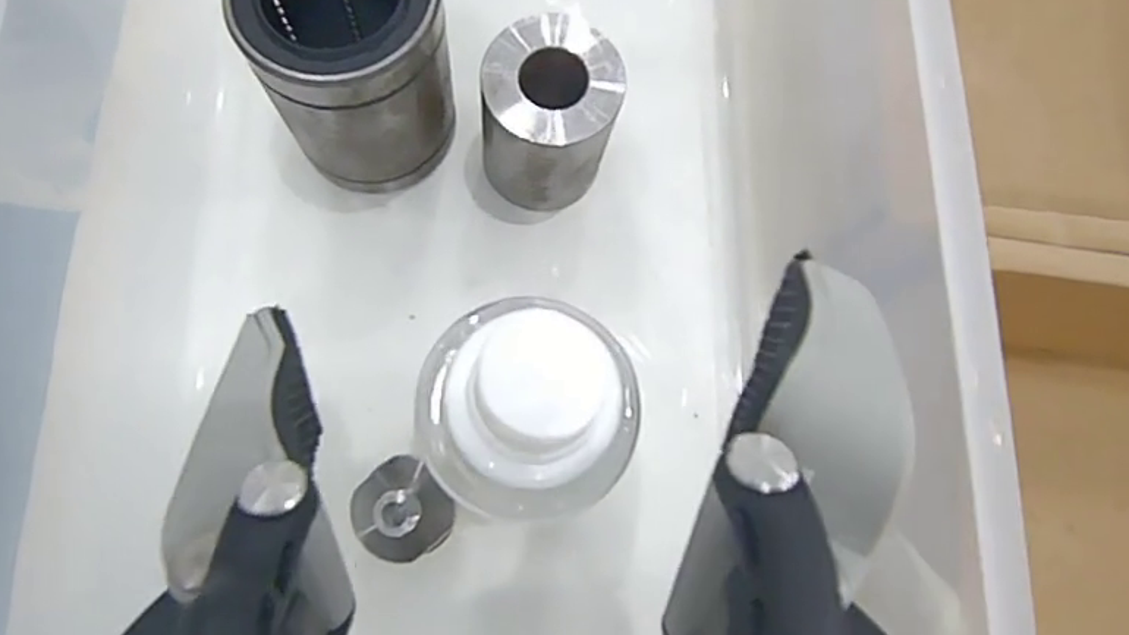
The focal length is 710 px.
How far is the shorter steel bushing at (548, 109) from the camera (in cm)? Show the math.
Physical size ≈ 3.6 cm
Edges: (482, 111), (621, 108)
Size in the image = √((621 - 482)² + (111 - 108)²) = 139 px
Distance from the camera = focal length × physical size / size in the image = 710 × 3.6 / 139 = 18.4 cm
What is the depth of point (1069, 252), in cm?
16.3
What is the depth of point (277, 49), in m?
0.163
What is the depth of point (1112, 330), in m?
0.191
